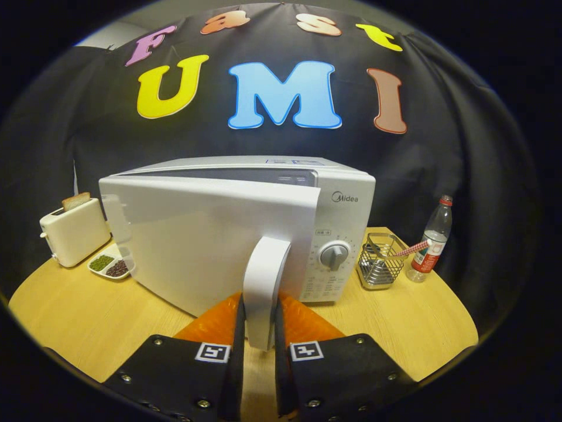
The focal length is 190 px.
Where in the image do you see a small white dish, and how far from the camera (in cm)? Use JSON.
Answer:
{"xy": [108, 262], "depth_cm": 31.4}

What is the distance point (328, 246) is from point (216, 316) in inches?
6.28

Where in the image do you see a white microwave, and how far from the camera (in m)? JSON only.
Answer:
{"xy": [342, 205], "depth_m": 0.198}

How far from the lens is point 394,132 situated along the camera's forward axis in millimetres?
498

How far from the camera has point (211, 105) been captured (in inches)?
19.45

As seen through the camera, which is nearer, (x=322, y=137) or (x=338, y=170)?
(x=338, y=170)

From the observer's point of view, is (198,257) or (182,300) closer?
(198,257)

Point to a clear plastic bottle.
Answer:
[433,235]

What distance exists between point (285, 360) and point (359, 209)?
0.596 feet

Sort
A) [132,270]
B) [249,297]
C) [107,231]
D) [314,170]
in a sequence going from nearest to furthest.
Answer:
[249,297] < [314,170] < [132,270] < [107,231]

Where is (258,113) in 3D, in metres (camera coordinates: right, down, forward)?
(-0.059, -0.336, 0.504)

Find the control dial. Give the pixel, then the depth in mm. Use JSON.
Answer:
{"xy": [335, 256], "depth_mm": 217}

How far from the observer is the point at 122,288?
0.834 ft

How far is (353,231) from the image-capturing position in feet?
0.700

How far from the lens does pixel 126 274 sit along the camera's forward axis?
29.1 centimetres

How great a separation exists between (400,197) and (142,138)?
0.930m

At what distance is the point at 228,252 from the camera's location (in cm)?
13.6

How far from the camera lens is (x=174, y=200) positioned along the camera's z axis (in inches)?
5.33

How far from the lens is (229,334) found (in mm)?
77

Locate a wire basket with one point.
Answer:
(379, 260)

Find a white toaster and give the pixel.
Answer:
(75, 231)

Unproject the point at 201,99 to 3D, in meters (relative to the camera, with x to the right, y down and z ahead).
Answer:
(-0.245, -0.421, 0.485)

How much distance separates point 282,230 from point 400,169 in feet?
1.960
